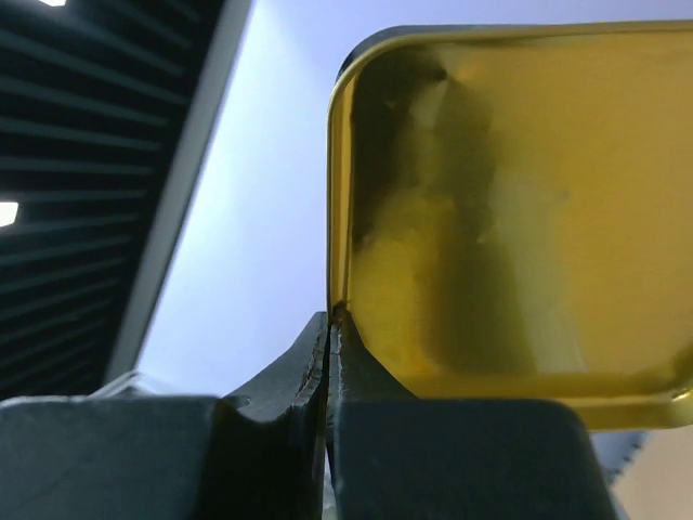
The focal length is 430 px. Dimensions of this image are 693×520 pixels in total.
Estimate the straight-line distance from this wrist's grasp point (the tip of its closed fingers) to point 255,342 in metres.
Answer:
0.74

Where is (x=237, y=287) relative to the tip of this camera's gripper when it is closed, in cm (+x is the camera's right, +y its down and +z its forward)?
(-21.2, 2.9, 68.9)

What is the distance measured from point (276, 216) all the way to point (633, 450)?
29.82 inches

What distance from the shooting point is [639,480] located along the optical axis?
0.68m

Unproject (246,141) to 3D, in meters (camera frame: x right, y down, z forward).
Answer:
(-0.187, -0.222, 0.781)

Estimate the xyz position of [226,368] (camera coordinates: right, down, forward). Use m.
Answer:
(-0.251, 0.218, 0.881)

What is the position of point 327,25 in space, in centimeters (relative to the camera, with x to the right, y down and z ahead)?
(-3.5, -40.0, 71.5)

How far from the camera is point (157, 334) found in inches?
35.44

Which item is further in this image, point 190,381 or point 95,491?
point 190,381

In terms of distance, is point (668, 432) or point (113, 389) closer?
point (668, 432)

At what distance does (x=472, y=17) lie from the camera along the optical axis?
671 mm

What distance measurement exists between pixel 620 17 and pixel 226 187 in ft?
2.28

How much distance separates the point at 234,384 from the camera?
2.908 ft

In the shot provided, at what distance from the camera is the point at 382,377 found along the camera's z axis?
0.286ft

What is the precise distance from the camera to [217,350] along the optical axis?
876mm

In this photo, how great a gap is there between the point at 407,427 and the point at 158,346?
0.98m

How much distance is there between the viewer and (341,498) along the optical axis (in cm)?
3.0

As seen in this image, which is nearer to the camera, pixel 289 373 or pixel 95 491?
pixel 95 491

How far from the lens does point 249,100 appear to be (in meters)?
0.77

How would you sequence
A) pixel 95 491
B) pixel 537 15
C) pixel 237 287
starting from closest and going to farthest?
pixel 95 491, pixel 537 15, pixel 237 287

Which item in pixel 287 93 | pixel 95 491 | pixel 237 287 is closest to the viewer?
pixel 95 491

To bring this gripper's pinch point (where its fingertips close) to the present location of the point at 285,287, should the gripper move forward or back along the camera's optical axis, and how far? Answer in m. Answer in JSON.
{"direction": "forward", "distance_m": 0.669}

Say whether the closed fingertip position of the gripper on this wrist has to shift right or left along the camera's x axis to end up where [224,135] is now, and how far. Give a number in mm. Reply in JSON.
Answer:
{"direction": "left", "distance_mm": 224}

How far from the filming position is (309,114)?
2.451ft

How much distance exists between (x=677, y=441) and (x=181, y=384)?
2.957 feet

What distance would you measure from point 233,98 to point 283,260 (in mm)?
308
